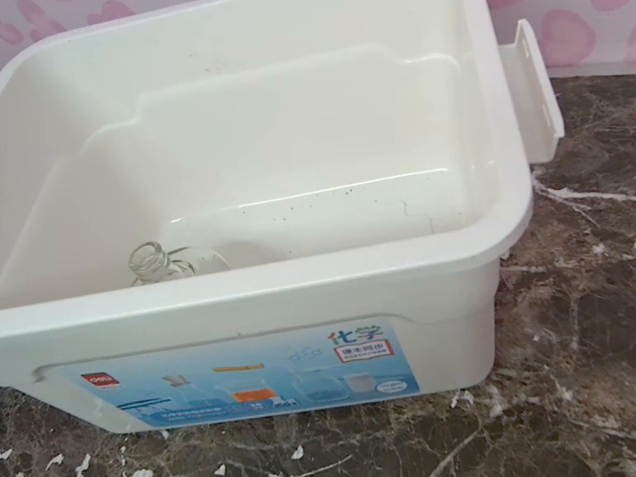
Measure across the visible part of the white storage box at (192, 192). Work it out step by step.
True span: about 26.2 cm
Edge pixels: (148, 14), (247, 416)
Apparent span = sqrt((247 - 148)^2 + (416 - 14)^2) = 414 px
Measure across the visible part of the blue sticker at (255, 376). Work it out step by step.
True span: about 18.0 cm
Edge pixels: (104, 399), (403, 355)
Apparent span = sqrt((403 - 104)^2 + (399 - 355)^2) = 302 px
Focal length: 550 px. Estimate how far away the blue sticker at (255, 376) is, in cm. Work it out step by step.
Depth = focal length * true span / apparent span = 550 * 18.0 / 302 = 32.8 cm
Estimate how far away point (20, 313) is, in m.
0.24
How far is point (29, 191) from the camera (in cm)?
36.4
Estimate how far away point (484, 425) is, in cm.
33.8
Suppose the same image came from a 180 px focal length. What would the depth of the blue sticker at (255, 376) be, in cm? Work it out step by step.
Depth = focal length * true span / apparent span = 180 * 18.0 / 302 = 10.7 cm
